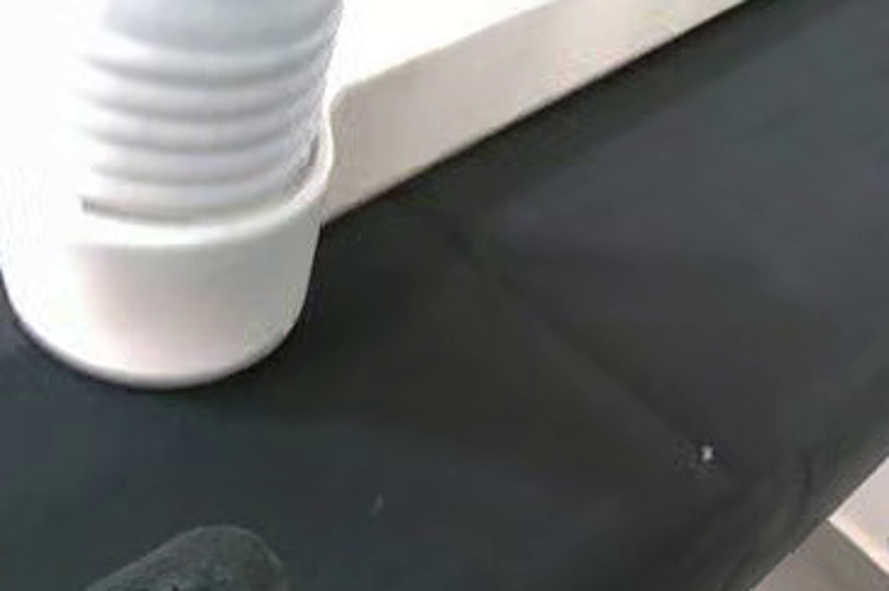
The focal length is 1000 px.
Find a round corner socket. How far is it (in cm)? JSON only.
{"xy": [140, 304], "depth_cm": 17.2}
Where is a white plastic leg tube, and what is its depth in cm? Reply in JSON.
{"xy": [152, 169], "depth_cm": 14.9}
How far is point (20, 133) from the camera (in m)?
0.151
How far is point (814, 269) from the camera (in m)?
0.269
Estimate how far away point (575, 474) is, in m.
0.210
